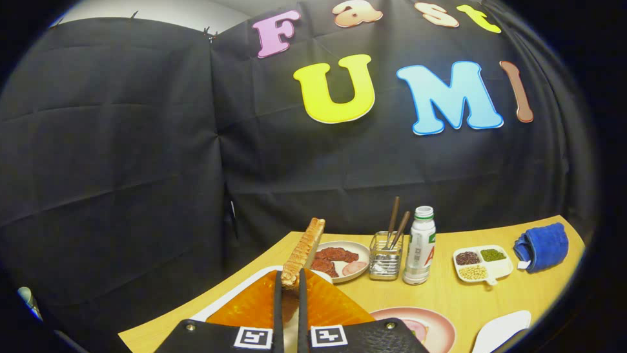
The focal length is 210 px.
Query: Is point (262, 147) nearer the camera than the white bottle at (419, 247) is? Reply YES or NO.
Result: NO
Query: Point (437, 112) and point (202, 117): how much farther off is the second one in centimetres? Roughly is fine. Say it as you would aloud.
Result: Twenty-three centimetres
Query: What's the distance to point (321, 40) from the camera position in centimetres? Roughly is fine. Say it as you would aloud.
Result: Seventy-two centimetres
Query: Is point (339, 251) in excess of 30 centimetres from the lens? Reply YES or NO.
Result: YES
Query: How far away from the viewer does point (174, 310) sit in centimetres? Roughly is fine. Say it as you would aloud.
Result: Thirty-two centimetres
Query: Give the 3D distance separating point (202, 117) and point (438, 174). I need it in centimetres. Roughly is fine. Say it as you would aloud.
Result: One hundred one centimetres
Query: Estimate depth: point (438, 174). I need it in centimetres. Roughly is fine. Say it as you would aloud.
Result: Sixty-five centimetres
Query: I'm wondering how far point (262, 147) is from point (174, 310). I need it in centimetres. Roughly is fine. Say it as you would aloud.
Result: Seventy-seven centimetres
